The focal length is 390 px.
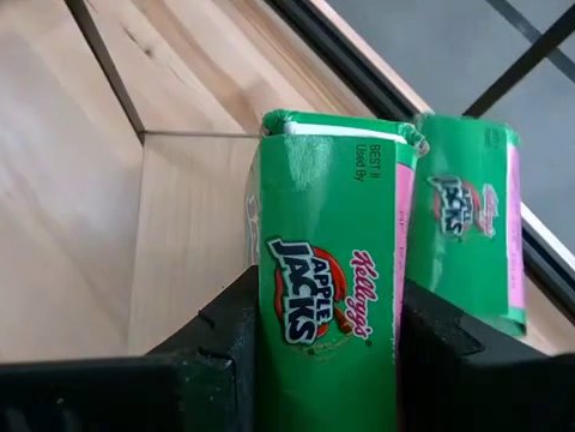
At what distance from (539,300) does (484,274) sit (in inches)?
9.09

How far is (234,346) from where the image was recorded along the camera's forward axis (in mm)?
63

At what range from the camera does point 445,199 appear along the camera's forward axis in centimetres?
12.3

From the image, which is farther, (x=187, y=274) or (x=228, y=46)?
(x=228, y=46)

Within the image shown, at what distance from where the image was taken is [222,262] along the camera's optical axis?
0.236 metres

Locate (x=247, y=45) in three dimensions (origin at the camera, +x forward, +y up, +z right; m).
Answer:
(0.333, 0.147, -0.034)

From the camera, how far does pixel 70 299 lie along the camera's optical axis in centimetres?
26.2

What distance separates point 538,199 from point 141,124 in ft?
4.738

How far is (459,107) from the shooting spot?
4.709 feet

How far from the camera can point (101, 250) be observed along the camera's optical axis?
273 millimetres

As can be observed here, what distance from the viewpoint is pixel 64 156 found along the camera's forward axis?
0.289 meters

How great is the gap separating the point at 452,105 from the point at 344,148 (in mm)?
1541

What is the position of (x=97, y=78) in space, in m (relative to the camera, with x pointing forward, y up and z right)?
(0.310, 0.110, -0.152)

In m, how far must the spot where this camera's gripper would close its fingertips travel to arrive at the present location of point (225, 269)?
0.136

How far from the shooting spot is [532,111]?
1453 millimetres

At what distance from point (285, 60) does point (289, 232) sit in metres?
0.293

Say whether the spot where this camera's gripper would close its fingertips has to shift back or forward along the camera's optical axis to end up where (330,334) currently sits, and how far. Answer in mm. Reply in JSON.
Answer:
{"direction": "back", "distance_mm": 37}

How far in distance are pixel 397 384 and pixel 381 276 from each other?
2.1cm

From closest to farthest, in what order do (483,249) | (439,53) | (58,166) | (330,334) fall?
(330,334) → (483,249) → (58,166) → (439,53)

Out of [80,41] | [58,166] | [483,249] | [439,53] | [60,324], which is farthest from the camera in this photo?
[439,53]

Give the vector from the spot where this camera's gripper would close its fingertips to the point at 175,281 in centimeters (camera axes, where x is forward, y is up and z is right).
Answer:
(12.1, -2.0, -7.7)

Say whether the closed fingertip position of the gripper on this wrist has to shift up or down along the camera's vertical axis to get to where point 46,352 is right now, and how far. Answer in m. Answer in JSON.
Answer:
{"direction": "down", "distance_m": 0.070}

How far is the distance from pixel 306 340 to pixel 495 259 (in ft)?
0.249

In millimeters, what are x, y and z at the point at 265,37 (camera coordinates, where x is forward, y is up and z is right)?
(337, 155, -19)

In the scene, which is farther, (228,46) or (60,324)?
(228,46)

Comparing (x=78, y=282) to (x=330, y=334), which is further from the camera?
(x=78, y=282)

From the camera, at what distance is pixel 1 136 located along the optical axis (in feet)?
0.947
